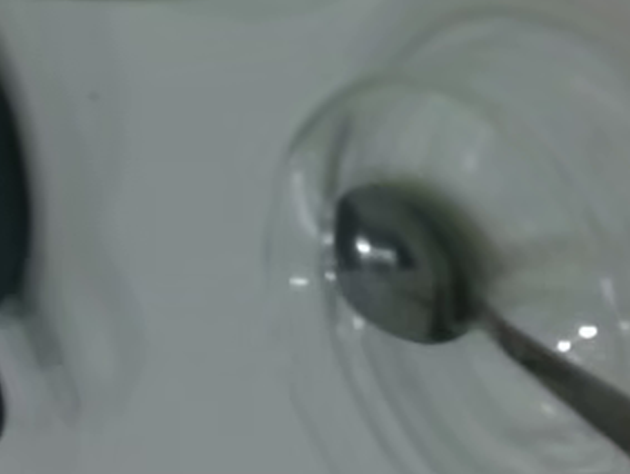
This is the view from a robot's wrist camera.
- Next: the spot at pixel (x=41, y=237) or the spot at pixel (x=468, y=472), which is closer to the camera?
= spot at pixel (x=468, y=472)
- depth of the spot at pixel (x=501, y=30)
[m] Round it. Digits only.
= 0.20
- How far off is the spot at pixel (x=41, y=237) from the spot at pixel (x=555, y=96) (m)? Round it. Digits only.
= 0.18
- I'd like to know which is nearer the camera: the spot at pixel (x=548, y=279) or the spot at pixel (x=110, y=435).
= spot at pixel (x=548, y=279)
